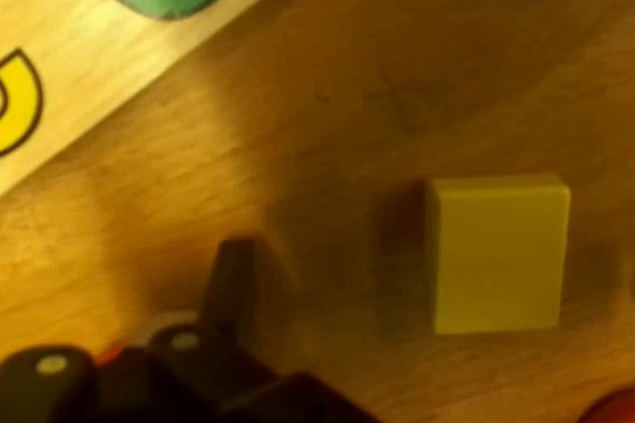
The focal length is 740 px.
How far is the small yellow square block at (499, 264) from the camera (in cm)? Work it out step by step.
True span ≈ 3.3 cm
Opposite edges: (496, 177), (503, 330)
Span in pixels = sqrt((503 - 496)^2 + (330 - 177)^2) = 153 px
Depth = focal length * true span / span in pixels = 740 * 3.3 / 153 = 16.0 cm
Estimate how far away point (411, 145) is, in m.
0.156
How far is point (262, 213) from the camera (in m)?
0.159
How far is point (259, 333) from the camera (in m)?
0.168
